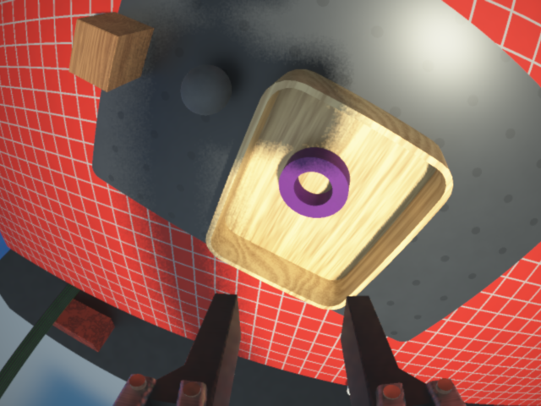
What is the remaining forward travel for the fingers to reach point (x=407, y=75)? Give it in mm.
137 mm
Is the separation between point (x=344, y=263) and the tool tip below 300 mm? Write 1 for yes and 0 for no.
1
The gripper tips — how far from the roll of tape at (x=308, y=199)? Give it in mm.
167 mm
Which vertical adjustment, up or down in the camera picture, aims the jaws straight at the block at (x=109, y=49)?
up
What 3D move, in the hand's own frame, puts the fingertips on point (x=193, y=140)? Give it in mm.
left 90 mm, then up 36 mm, then forward 193 mm
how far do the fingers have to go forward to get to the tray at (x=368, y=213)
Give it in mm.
169 mm
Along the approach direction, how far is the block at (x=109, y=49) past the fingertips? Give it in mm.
131 mm
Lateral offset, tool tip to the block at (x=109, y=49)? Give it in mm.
left 137 mm
